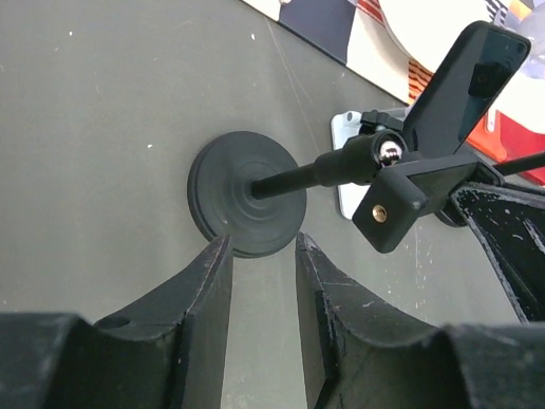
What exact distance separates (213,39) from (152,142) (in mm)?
121

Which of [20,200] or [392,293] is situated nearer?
[20,200]

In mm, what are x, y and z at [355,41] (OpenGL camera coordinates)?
(96, 188, -473)

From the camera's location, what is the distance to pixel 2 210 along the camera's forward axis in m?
0.27

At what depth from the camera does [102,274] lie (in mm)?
299

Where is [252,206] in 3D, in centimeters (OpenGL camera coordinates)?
(-1.7, -0.2, -35.0)

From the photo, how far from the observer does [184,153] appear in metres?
0.35

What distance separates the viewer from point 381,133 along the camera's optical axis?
0.22 meters

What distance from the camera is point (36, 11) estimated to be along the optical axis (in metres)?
0.30

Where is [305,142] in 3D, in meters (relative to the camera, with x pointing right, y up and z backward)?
(0.033, 0.063, -0.413)

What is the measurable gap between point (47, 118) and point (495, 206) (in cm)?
29.7

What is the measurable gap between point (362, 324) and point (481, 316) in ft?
1.65

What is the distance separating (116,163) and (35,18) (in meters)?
0.13

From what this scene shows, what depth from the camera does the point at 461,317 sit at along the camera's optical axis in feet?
1.58

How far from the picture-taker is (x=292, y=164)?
383mm

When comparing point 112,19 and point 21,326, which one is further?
point 112,19

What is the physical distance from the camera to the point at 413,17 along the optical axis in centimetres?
51.2

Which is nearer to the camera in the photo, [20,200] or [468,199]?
[468,199]

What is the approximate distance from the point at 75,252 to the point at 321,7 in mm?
360

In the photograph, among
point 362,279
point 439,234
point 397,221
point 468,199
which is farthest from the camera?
point 439,234

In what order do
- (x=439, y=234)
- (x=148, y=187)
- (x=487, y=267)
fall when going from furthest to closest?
(x=487, y=267) → (x=439, y=234) → (x=148, y=187)

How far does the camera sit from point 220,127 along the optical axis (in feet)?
1.21

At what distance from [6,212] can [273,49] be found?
0.28 meters
